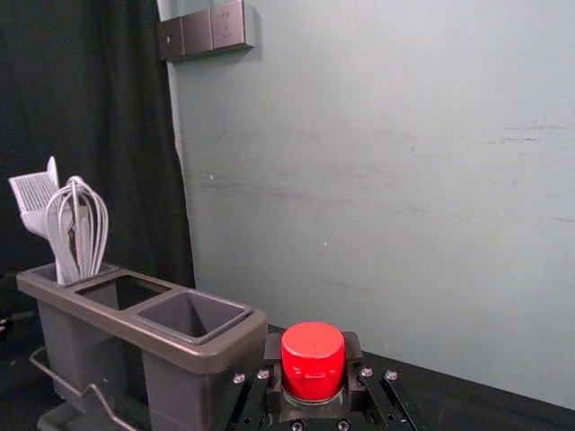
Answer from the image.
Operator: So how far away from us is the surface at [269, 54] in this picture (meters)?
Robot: The depth is 0.771m.
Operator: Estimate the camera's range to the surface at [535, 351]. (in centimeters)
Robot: Approximately 63.0cm.
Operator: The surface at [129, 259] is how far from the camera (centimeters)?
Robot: Roughly 94.6cm.
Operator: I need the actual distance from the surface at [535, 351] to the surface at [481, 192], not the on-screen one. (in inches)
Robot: Somewhere around 11.9in.
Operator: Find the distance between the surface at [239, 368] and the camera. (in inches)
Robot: 8.4in from the camera.
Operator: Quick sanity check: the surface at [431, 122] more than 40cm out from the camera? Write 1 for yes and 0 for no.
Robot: 1
